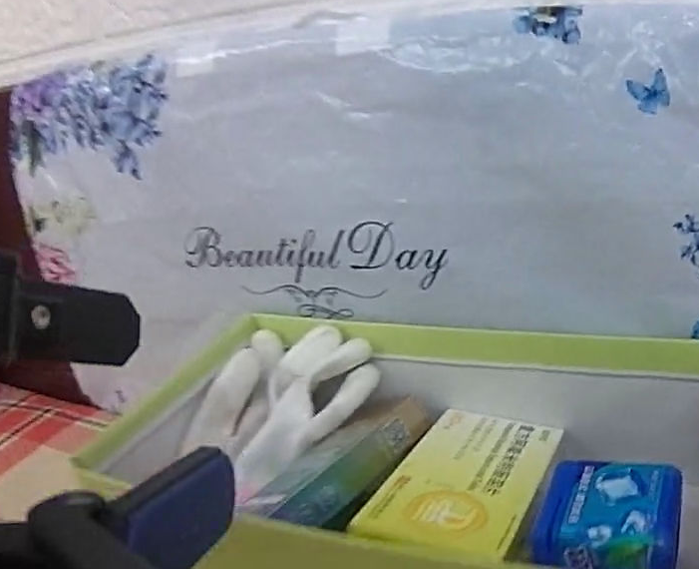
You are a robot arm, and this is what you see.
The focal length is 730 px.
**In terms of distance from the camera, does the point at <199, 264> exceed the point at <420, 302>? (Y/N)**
Y

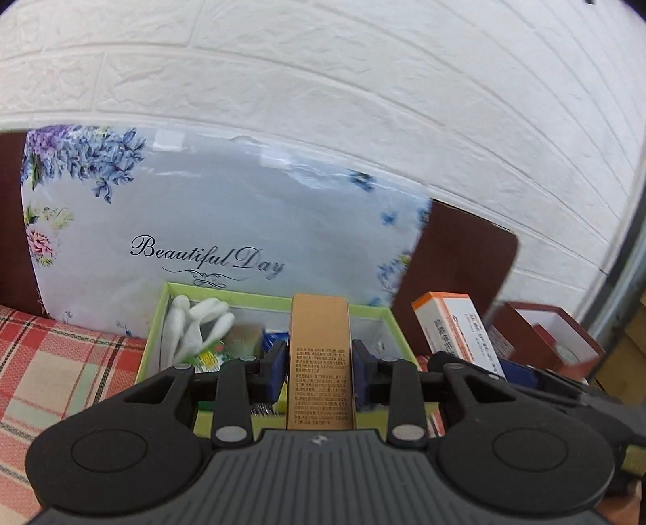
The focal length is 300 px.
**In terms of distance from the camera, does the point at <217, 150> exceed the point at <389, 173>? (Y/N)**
N

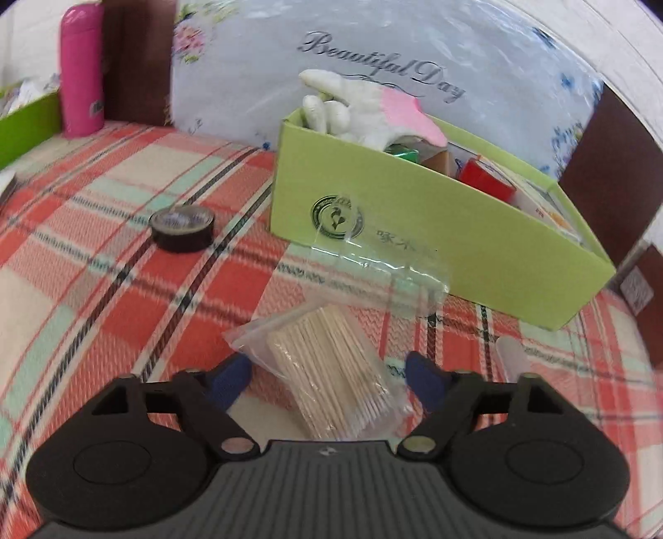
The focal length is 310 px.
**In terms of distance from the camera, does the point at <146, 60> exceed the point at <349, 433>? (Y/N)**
Y

